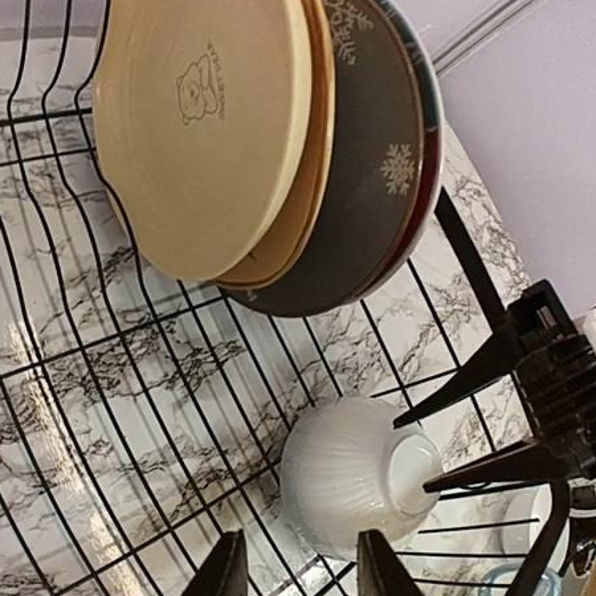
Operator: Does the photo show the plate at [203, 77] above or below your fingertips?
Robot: The plate at [203, 77] appears above the fingertips in the photo.
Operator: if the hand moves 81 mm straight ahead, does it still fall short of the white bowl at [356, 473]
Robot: Yes
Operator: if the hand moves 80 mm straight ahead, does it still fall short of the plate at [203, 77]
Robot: Yes
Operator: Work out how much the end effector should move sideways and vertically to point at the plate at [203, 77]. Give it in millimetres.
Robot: 49 mm to the left and 115 mm up should do it.
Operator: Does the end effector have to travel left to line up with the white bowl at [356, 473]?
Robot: No
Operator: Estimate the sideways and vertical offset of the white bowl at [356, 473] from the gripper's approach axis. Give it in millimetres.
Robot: To center the white bowl at [356, 473] on the tool axis, the gripper moves 33 mm to the right and 97 mm down.
